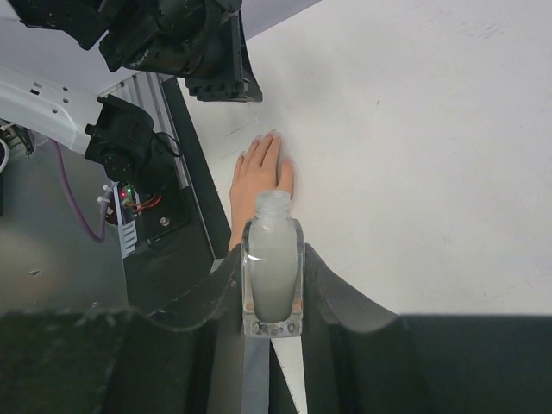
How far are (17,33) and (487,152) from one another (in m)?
0.759

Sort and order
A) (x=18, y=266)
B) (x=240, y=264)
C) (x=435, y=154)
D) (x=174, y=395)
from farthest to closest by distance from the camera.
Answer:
(x=18, y=266) → (x=435, y=154) → (x=240, y=264) → (x=174, y=395)

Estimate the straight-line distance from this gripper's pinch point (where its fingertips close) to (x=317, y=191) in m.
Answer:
0.314

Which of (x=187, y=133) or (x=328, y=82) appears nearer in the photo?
(x=328, y=82)

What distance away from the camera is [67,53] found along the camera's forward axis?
2.052 feet

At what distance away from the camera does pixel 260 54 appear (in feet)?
2.054

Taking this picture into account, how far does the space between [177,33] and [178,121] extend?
0.336m

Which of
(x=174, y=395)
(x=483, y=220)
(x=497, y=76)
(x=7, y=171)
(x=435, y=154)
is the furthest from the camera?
(x=7, y=171)

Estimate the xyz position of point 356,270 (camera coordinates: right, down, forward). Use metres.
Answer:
(0.093, 0.069, 0.391)

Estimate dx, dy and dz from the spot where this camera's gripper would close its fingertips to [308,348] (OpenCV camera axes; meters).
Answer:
(0.010, 0.022, -0.052)

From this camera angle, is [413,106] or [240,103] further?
[240,103]

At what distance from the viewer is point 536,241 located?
352mm

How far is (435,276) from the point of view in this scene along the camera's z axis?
0.364 meters

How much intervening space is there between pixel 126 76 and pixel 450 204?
66.9 cm

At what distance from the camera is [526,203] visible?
372mm

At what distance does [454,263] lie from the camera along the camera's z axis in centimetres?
36.5

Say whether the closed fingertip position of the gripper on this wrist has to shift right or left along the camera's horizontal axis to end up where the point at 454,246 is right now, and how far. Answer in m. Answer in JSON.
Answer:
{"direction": "right", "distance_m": 0.200}

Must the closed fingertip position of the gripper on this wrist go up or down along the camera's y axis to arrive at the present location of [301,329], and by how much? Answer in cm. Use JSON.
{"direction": "down", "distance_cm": 2.3}

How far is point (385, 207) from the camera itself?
0.417 m

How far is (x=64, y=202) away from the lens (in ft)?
1.918

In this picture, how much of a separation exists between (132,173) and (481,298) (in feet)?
1.445

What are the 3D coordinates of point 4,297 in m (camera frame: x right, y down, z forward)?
(-0.425, 0.134, 0.520)

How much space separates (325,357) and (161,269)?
0.432 metres

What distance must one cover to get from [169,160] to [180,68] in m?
0.216

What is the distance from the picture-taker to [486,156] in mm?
411

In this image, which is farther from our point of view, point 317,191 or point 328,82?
point 328,82

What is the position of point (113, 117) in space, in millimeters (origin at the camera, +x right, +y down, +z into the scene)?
(-203, -116, 414)
